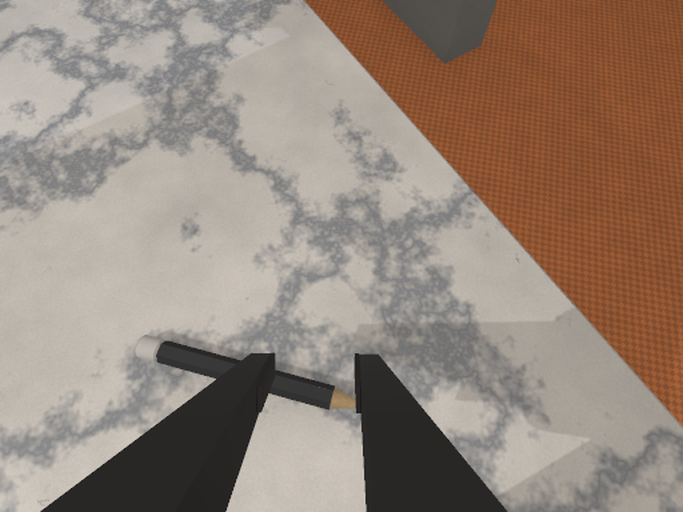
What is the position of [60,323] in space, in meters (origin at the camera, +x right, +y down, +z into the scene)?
(-0.119, 0.029, 0.188)

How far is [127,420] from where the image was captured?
17.3cm

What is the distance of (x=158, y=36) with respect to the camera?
255mm

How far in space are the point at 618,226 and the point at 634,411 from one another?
3.340 ft

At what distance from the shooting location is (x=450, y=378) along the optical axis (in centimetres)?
18.0

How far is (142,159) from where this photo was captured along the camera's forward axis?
22.1 centimetres

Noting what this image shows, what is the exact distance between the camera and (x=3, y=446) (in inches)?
6.64

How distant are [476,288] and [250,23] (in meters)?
0.200

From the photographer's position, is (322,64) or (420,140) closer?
(420,140)

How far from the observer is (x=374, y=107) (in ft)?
0.773

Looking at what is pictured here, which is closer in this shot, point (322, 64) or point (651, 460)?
point (651, 460)

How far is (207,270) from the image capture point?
0.198 metres

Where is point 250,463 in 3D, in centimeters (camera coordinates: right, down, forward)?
(-3.4, 7.8, 16.7)

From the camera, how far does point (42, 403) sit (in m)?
0.175

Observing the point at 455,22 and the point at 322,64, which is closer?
the point at 322,64

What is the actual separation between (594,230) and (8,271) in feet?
3.653

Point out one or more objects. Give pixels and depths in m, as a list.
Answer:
- pencil (220, 363): 0.173 m

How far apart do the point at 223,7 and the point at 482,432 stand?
268 mm
